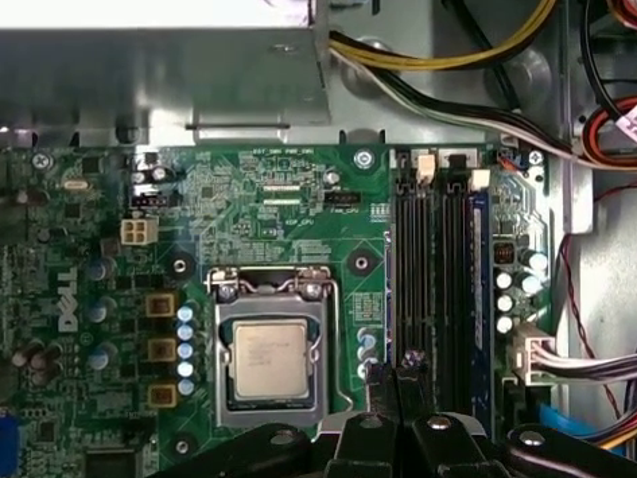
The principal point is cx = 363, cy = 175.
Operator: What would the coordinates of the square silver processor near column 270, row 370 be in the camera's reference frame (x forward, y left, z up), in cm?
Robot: 21.5, 3.8, -7.9
